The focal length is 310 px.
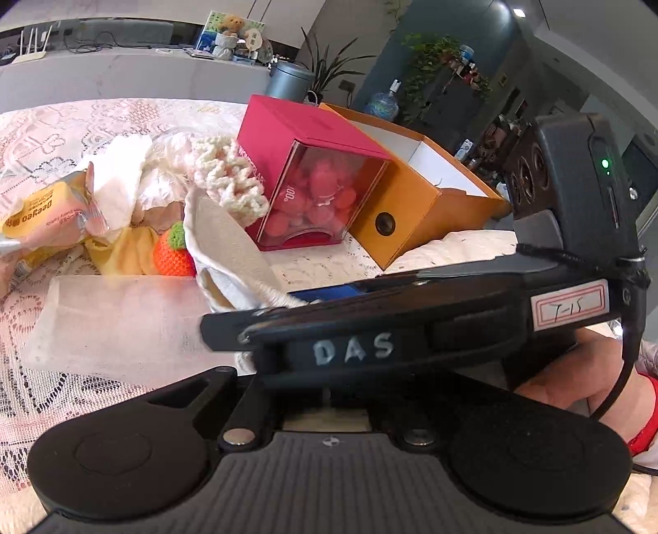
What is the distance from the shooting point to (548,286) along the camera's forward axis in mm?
79

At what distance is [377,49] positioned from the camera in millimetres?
2037

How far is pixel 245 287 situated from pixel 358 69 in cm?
262.6

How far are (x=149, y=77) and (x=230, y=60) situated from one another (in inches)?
19.70

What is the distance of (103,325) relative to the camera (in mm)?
163

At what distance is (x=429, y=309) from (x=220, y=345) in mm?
89

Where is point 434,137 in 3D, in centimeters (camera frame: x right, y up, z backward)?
(108.2, 146.6, -293.4)

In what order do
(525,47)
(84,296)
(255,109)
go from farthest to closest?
(525,47) > (255,109) > (84,296)

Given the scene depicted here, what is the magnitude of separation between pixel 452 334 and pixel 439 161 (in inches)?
22.00

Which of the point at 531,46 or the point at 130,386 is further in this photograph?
the point at 531,46

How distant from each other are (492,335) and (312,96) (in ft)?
6.965

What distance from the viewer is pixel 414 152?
0.579m

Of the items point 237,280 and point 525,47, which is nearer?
point 237,280

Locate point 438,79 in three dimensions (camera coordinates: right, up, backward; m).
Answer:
(0.960, 1.767, -2.263)

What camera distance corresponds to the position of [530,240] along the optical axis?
117 millimetres

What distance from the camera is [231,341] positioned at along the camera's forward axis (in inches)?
4.79

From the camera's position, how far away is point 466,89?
2553mm

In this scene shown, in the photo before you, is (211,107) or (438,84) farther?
(438,84)

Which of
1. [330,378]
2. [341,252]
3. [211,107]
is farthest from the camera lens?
[211,107]

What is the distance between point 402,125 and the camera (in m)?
2.616

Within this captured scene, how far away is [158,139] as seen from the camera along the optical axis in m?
0.231

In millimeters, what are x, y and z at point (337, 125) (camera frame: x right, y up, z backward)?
(5, 154, -293)

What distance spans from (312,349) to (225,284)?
8.0cm
